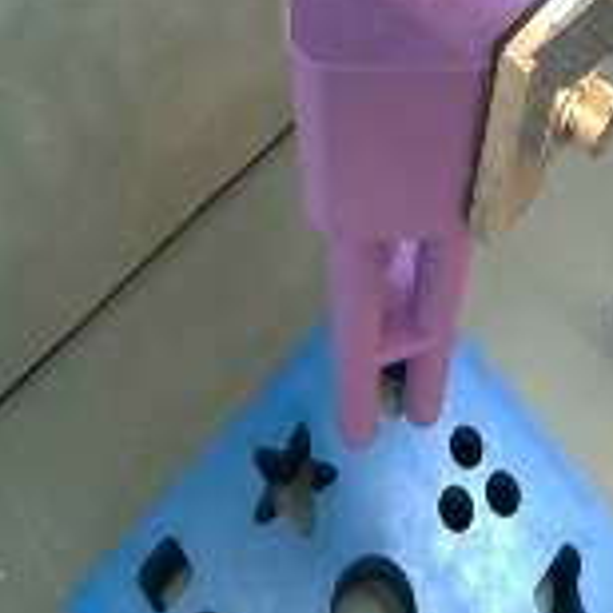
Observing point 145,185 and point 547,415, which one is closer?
point 547,415

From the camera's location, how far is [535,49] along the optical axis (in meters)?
0.116

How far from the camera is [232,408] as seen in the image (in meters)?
0.413

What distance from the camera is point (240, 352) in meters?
0.428

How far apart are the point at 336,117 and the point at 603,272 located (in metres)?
0.362

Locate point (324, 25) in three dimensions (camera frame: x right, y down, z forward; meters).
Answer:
(0.004, -0.046, 0.132)

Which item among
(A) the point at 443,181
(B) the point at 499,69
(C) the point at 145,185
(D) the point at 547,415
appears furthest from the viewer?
(C) the point at 145,185

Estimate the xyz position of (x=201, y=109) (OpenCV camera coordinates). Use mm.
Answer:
(-75, -107, 450)

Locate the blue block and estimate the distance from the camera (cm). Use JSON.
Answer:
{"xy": [384, 583], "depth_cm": 36.7}

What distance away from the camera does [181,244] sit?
46.3 cm

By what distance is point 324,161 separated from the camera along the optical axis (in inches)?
5.76

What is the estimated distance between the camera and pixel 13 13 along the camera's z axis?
35.6 cm

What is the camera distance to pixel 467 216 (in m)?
0.154

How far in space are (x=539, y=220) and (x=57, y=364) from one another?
1.139 feet

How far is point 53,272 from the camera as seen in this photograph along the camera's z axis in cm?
41.4

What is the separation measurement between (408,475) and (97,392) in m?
0.209

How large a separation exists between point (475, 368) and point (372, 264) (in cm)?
20.5

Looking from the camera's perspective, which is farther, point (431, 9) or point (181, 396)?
point (181, 396)
